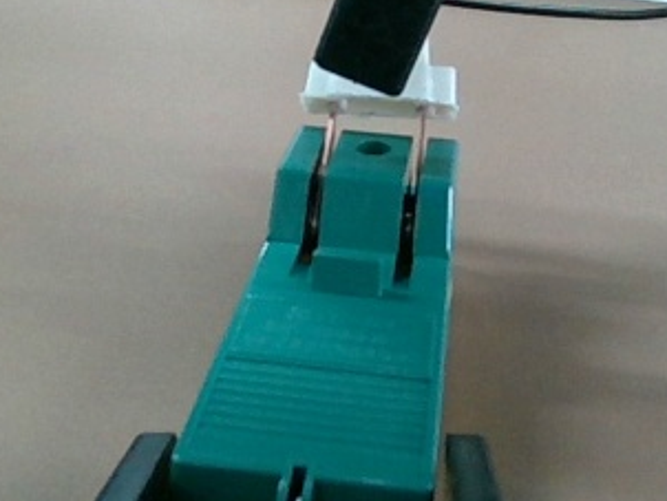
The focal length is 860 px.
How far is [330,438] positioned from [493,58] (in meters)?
0.333

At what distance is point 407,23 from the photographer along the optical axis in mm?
172

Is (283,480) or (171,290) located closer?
(283,480)

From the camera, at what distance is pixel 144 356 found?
214 mm

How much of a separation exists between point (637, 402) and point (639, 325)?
0.116ft

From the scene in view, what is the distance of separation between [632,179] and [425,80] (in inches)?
5.43

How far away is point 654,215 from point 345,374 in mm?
178

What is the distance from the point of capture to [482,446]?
15.3cm

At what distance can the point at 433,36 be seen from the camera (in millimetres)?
465

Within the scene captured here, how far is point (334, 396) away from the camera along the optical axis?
15.6cm

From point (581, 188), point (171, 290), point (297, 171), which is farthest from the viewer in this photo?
point (581, 188)

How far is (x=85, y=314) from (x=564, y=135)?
216mm

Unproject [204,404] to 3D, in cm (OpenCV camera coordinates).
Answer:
(-2.2, 2.7, 15.4)

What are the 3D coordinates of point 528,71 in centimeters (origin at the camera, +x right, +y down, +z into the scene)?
(10.0, -9.1, 42.6)

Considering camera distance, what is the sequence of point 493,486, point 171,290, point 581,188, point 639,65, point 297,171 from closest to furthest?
point 493,486 < point 297,171 < point 171,290 < point 581,188 < point 639,65

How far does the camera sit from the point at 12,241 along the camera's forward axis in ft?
0.838

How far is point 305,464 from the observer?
142mm

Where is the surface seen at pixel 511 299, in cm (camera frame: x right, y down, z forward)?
(5.1, 1.4, 24.4)

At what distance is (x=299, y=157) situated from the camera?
0.661 ft

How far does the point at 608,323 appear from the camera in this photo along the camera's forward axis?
236 mm

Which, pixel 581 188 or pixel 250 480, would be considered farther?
pixel 581 188

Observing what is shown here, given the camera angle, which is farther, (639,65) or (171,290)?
(639,65)

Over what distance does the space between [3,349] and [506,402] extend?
12.2 centimetres
